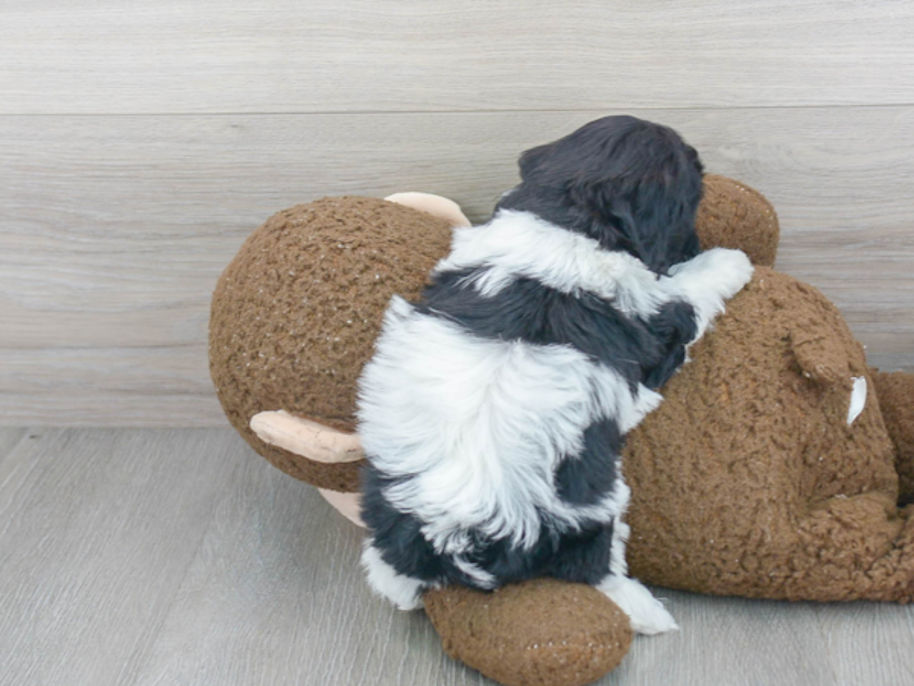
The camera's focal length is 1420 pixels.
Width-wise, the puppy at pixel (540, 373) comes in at 12.7 cm.
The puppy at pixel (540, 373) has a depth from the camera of 64.7 cm.
